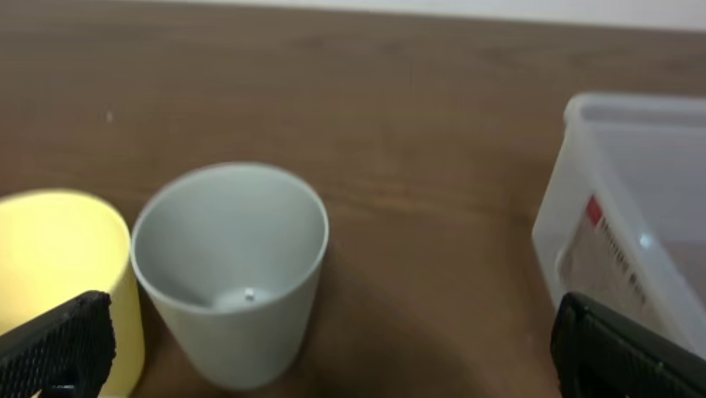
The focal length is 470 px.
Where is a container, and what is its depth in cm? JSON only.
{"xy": [679, 168], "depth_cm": 27.0}
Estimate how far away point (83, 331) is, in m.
0.086
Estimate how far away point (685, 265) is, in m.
0.287
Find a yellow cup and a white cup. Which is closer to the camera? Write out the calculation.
Yellow cup: pixel (31, 250), depth: about 20.3 cm
White cup: pixel (230, 226), depth: about 23.4 cm
Comparison: 20.3 < 23.4
Answer: yellow cup
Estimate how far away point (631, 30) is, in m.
0.559
